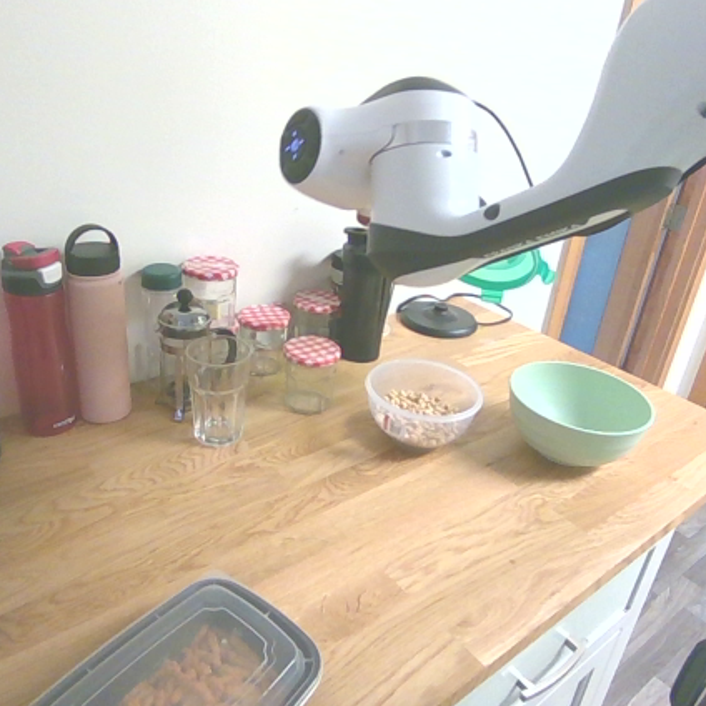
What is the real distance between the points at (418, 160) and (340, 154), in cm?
7.1
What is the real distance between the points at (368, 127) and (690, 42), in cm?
25.4
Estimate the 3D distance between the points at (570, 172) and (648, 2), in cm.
11.1
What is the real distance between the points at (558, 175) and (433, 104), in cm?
14.2
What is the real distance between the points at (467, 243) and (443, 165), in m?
0.076
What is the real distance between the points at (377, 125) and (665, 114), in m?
0.234
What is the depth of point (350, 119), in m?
0.581
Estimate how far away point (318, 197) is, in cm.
63.4
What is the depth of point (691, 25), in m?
0.386
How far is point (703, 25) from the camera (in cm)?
38.1
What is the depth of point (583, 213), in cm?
46.7
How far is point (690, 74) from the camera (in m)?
0.392
